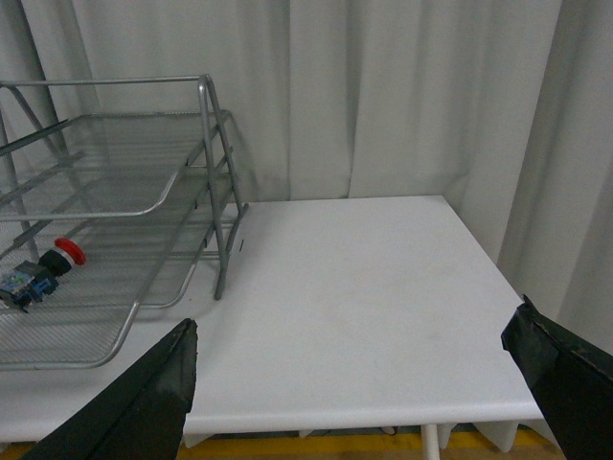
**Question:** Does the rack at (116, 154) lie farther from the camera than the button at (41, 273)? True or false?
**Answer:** True

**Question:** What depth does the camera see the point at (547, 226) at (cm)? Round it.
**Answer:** 72 cm

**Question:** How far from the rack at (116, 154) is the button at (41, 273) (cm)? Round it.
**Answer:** 33 cm

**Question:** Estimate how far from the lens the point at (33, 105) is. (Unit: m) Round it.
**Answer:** 0.60 m

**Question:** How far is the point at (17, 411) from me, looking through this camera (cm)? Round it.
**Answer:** 37 cm

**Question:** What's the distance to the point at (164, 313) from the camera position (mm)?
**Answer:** 481 mm

